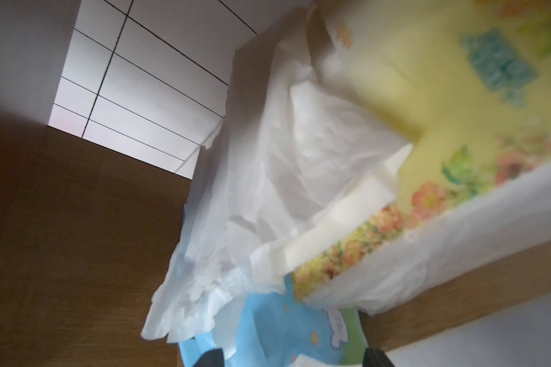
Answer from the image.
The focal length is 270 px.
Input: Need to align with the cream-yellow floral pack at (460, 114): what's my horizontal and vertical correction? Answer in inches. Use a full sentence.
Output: The in-plane displacement between the gripper axis and the cream-yellow floral pack at (460, 114) amounts to 1.4 in right and 3.1 in up.
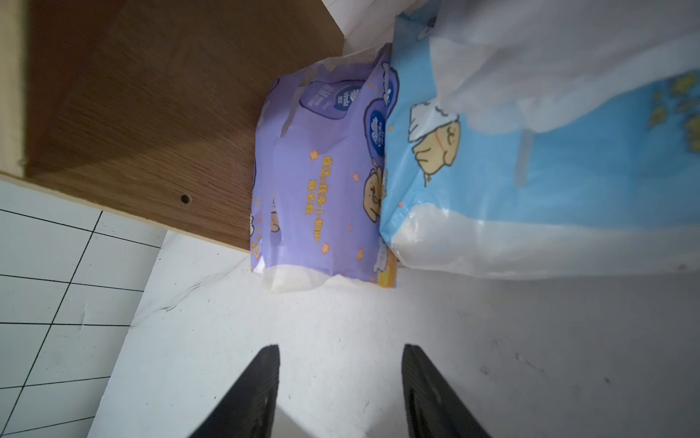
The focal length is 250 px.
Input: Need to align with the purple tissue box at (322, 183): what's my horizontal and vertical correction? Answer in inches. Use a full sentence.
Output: The in-plane displacement between the gripper axis and the purple tissue box at (322, 183) amounts to 0.5 in left and 1.6 in up.
